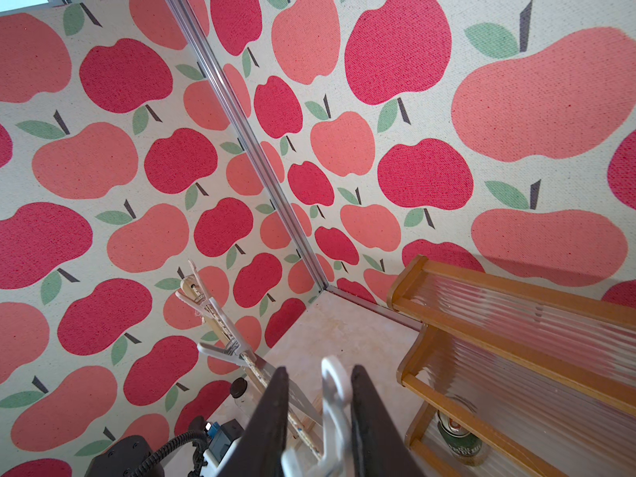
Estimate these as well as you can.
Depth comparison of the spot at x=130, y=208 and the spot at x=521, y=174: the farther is the spot at x=130, y=208.
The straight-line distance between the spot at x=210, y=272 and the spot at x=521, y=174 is 76 cm.
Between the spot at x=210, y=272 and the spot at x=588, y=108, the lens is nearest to the spot at x=588, y=108.
